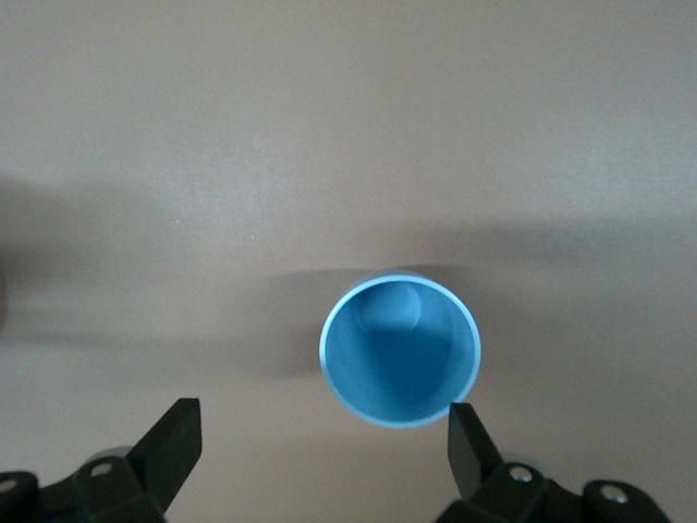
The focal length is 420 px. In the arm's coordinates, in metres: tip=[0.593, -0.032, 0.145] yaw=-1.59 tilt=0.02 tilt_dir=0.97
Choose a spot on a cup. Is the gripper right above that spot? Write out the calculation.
Cup: pixel (400, 352)
Where the gripper would land: (333, 382)
Error right in the picture ≈ 0.041 m
Error up in the picture ≈ -0.009 m, ignoring height (the point only appears above the landing spot because of the viewpoint)
Picture right, in the arm's axes = (cos(yaw), sin(yaw)) = (cos(-1.59), sin(-1.59)) = (-0.019, -1.000)
Picture up, in the arm's axes = (-sin(yaw), cos(yaw)) = (1.000, -0.019)
Move = error right * picture right + error up * picture up = 0.041 * (-0.019, -1.000) + (-0.009) * (1.000, -0.019) = (-0.010, -0.041) m
Goal = tip + move = (0.593, -0.032) + (-0.010, -0.041) = (0.583, -0.073) m
Length of the move = sqrt((-0.010)^2 + (-0.041)^2) = 0.042 m
Lined up (within 0.02 m)? 0.042 >= 0.02, so no
